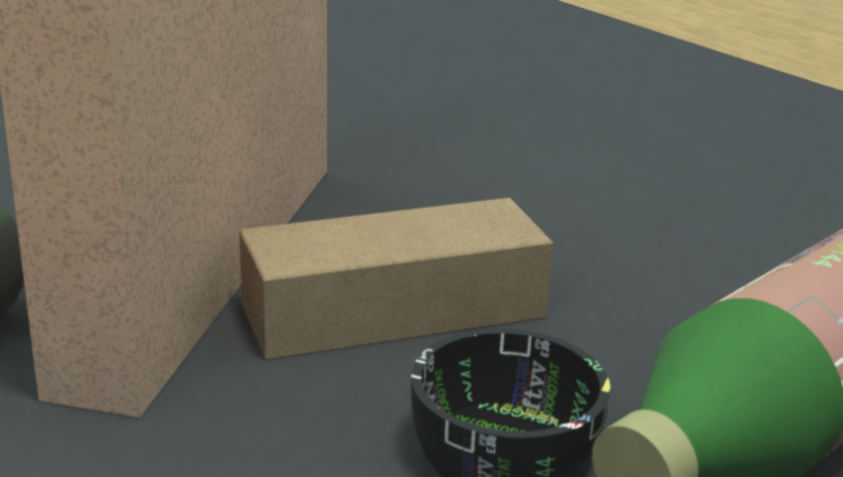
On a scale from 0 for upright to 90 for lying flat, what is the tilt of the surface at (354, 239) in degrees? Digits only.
90
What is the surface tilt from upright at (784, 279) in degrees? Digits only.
74
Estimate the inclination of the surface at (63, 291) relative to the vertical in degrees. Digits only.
0
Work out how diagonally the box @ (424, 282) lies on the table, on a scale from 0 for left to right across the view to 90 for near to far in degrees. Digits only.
19
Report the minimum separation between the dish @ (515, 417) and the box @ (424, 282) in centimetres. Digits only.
4.8
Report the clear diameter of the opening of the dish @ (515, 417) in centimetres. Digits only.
6.1
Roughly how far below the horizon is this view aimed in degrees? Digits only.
27
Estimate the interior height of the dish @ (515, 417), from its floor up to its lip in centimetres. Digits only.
2.7
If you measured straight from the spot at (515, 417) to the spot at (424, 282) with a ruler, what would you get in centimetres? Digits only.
7.2
